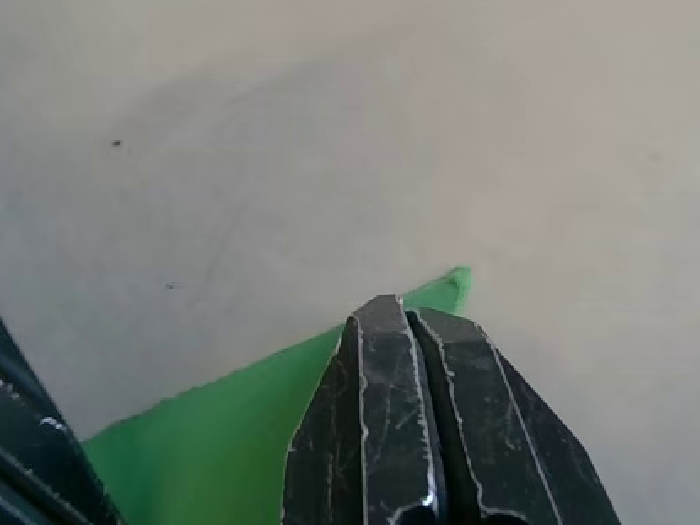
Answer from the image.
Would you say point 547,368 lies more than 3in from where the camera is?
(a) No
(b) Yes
(b)
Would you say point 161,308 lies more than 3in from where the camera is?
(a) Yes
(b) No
(a)
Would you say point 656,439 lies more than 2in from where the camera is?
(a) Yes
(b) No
(a)
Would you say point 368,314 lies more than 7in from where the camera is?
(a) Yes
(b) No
(b)
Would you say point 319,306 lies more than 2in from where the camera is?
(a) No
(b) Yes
(b)
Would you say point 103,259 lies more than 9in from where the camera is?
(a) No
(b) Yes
(a)
